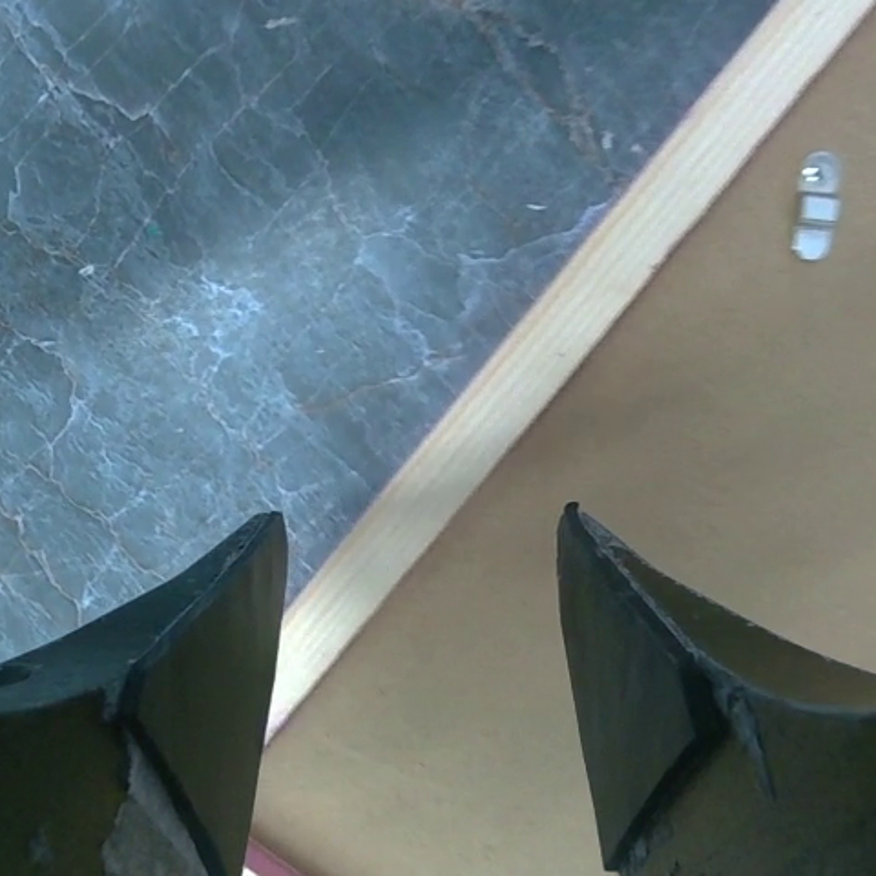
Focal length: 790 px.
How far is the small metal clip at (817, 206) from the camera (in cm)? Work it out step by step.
Physical size ≈ 2.4 cm
Endpoints: (813, 259), (823, 152)
Size in pixels = sqrt((823 - 813)^2 + (259 - 152)^2) = 107 px
Depth = focal length * physical size / size in pixels = 790 * 2.4 / 107 = 17.7 cm
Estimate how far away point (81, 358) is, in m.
0.19
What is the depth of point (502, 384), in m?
0.18
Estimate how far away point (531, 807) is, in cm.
19.4
